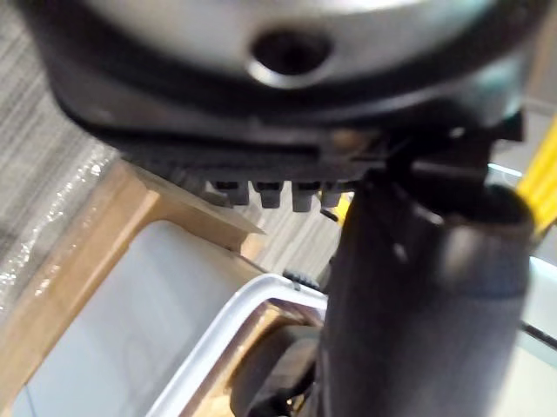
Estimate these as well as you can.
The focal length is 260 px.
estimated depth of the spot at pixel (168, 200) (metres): 0.521
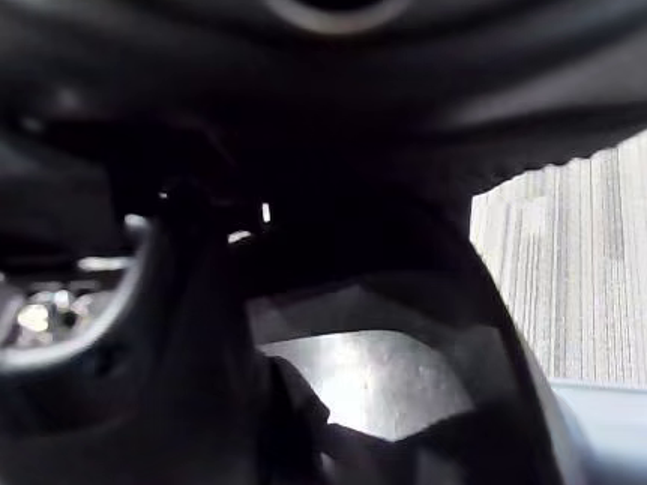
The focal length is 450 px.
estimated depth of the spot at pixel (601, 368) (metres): 0.561
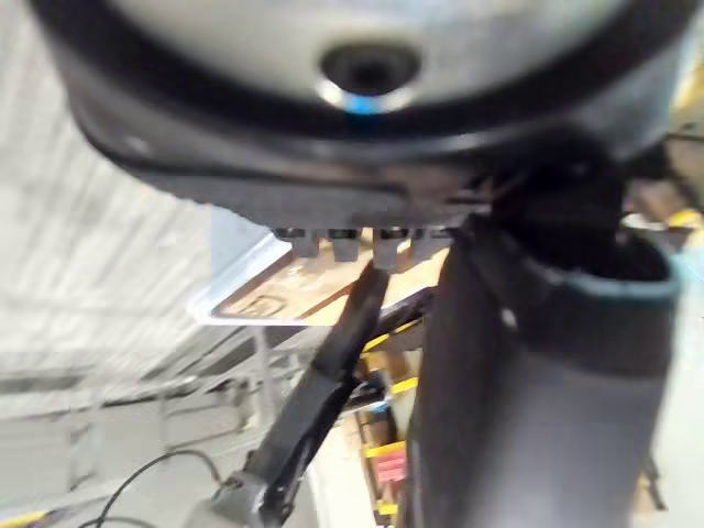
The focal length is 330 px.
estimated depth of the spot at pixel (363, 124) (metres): 0.049
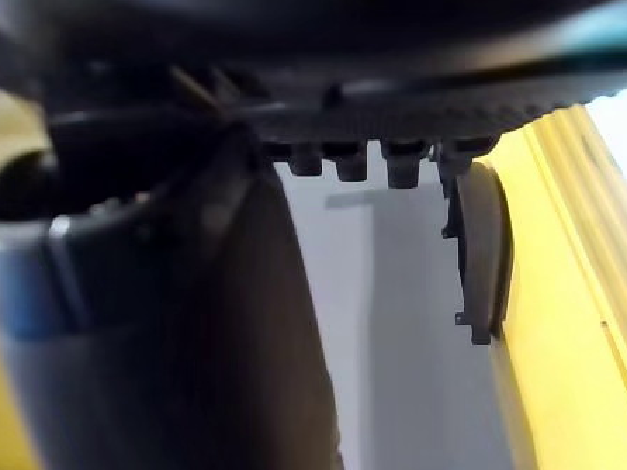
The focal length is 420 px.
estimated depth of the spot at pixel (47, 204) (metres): 0.062
